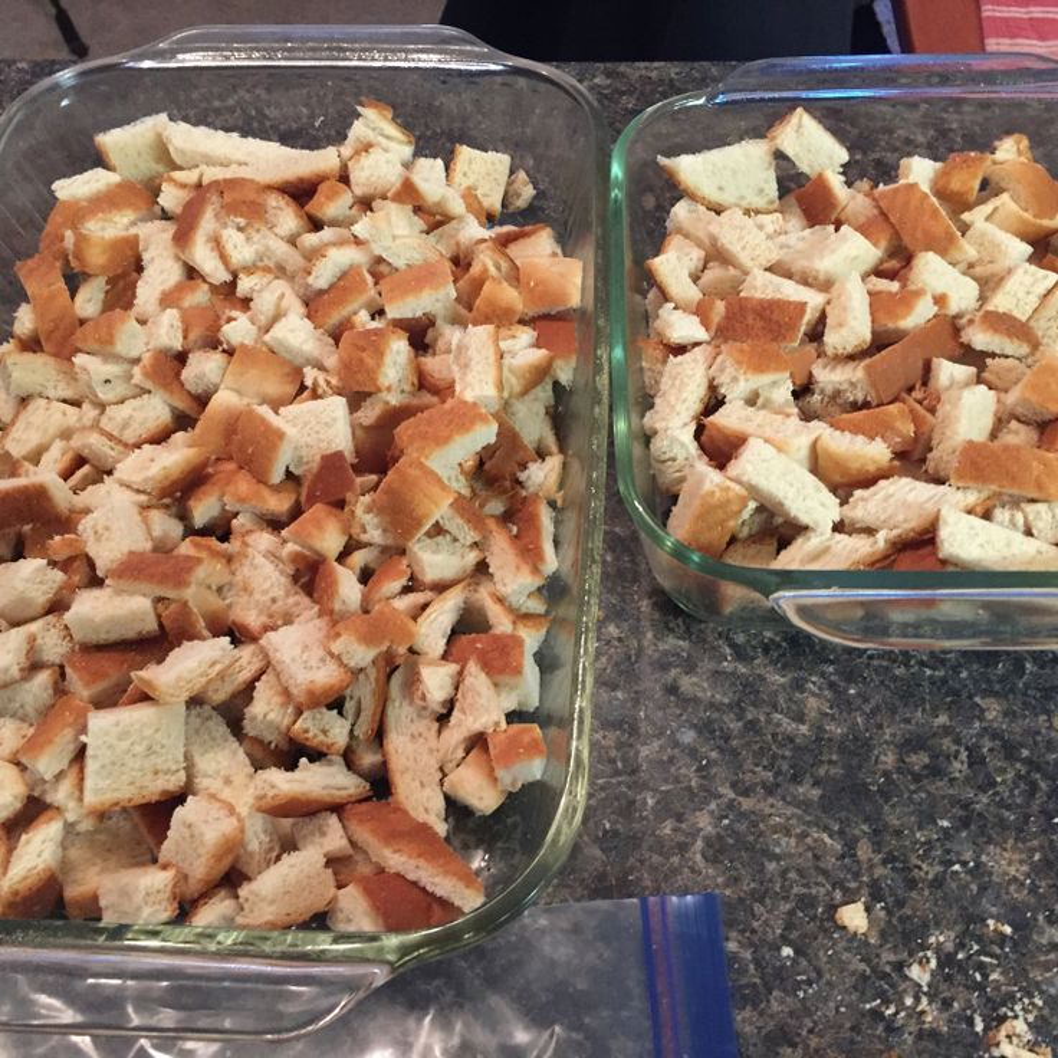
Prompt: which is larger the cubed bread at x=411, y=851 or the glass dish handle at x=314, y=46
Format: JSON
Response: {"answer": "glass dish handle"}

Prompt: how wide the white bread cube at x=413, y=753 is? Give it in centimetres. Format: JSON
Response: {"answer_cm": 1.8}

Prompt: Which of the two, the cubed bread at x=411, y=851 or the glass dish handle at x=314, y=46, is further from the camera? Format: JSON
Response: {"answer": "glass dish handle"}

